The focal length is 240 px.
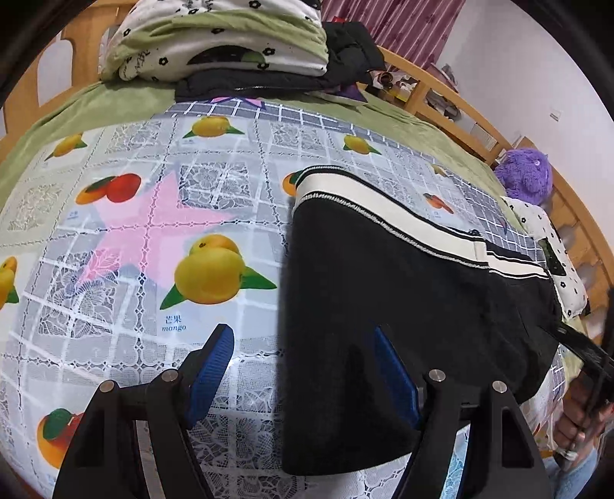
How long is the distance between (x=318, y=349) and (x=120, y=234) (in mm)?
186

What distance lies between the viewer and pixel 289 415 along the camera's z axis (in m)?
0.11

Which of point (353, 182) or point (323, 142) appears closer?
point (353, 182)

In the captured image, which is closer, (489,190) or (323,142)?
(323,142)

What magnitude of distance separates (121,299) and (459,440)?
311 mm

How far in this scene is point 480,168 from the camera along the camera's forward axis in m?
0.89

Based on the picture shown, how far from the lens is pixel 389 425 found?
0.11 metres

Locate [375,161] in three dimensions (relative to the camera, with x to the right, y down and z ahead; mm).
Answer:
(124, -179, 364)

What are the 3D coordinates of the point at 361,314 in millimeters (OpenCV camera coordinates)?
(39, 32, 152)

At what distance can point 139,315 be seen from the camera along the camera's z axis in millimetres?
131

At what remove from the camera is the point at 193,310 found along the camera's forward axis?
14.8cm

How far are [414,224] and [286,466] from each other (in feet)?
0.78

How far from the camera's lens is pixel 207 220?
0.20 m

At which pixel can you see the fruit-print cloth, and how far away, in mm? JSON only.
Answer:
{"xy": [215, 276], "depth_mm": 168}

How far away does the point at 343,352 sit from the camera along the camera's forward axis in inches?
5.19

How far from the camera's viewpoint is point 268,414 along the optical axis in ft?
0.41

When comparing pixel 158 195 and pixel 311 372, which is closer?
pixel 311 372

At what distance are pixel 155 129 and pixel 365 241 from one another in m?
0.33
